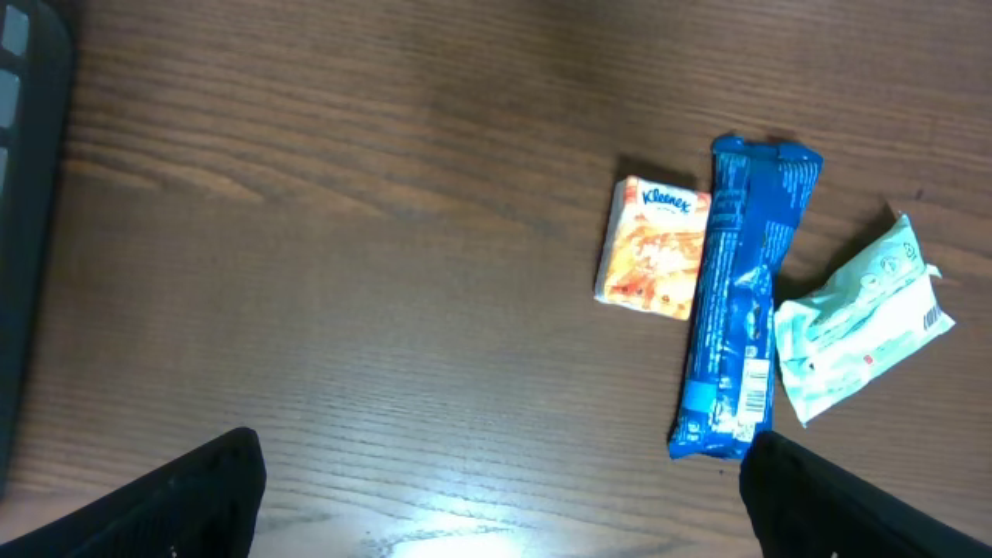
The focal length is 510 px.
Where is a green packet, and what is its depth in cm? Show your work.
Position in the image: (862, 323)
Opposite edges: (828, 280), (887, 369)
Span in the image = √((887 − 828)² + (369 − 280)²) = 107 px
Actual span ≈ 6.0 cm
Depth = focal length × actual span / span in the image = 510 × 6.0 / 107 = 28.6 cm
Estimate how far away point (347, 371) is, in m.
0.299
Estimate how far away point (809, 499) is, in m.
0.077
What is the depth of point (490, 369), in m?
0.305
